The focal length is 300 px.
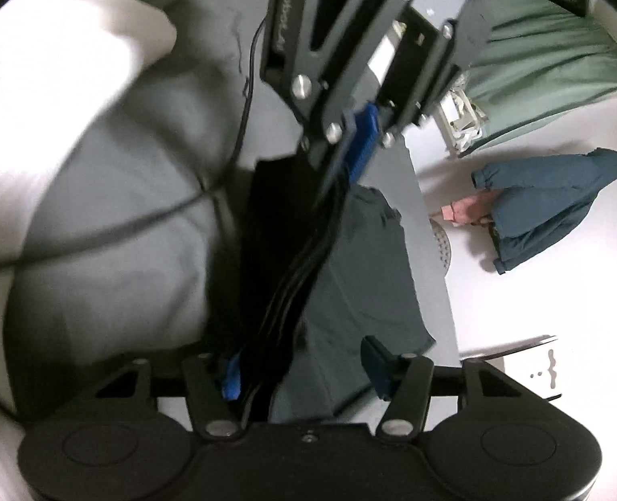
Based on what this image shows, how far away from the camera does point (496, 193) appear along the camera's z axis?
3.966 ft

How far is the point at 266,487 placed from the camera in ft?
0.129

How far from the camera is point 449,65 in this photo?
11.5cm

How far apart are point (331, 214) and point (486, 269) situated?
5.641 ft

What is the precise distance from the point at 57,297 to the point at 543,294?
1.846m

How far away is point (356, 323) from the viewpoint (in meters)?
0.260

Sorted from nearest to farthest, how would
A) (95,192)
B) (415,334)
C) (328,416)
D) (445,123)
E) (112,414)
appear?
(112,414) → (95,192) → (328,416) → (415,334) → (445,123)

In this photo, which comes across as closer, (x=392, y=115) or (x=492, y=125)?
(x=392, y=115)

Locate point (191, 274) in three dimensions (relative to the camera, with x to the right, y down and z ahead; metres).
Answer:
(-0.060, 0.012, 0.145)

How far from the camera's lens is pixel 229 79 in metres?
0.219

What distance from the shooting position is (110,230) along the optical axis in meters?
0.115

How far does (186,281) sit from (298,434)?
107 mm

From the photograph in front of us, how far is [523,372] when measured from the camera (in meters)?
1.212

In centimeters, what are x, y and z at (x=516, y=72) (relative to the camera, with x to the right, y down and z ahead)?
(104.7, -93.8, 105.2)

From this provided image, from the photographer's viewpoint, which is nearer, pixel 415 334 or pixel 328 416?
pixel 328 416

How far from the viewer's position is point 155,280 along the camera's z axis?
0.127m

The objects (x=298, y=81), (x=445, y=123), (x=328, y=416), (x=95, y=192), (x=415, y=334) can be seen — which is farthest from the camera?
(x=445, y=123)

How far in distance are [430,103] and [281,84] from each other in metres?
0.077

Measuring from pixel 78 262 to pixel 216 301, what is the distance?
0.249 ft

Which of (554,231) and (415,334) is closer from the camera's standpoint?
(415,334)

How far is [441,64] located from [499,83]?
1560 millimetres

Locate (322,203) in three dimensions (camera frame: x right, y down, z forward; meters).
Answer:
(0.006, -0.022, 0.138)

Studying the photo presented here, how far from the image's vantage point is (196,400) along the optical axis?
0.064m
